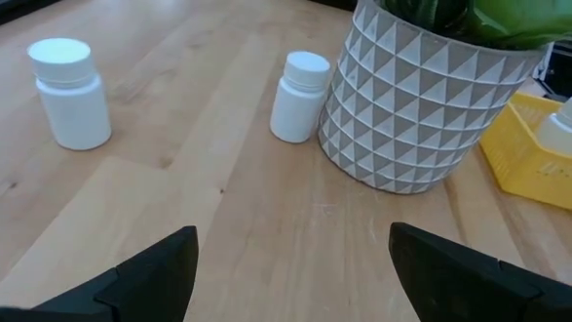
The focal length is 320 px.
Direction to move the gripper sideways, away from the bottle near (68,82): right.
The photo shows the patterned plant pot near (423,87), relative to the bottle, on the right.
